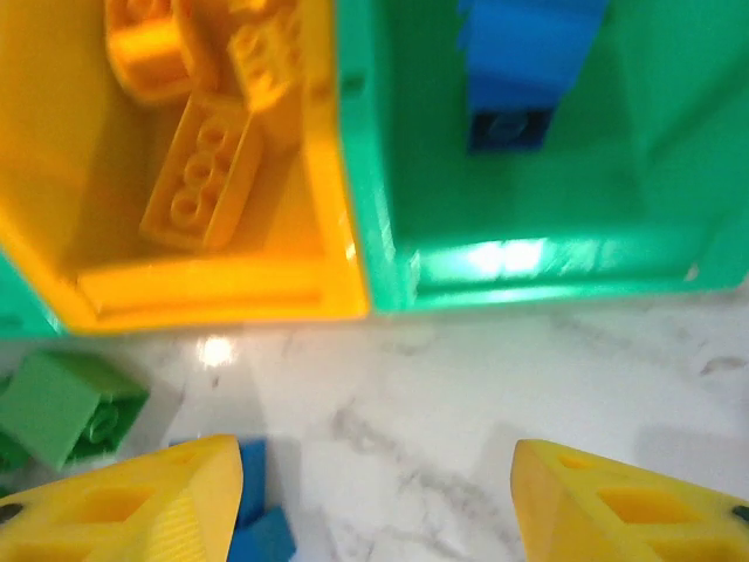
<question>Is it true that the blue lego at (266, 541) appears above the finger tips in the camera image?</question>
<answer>no</answer>
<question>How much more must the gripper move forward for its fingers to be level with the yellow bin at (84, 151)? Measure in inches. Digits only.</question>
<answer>4.3</answer>
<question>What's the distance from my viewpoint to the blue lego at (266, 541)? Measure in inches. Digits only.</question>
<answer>6.5</answer>
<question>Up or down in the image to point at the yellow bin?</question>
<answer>up</answer>
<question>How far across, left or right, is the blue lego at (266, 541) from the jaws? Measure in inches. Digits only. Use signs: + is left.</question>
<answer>+1.6</answer>
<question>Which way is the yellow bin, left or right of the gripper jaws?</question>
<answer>left</answer>
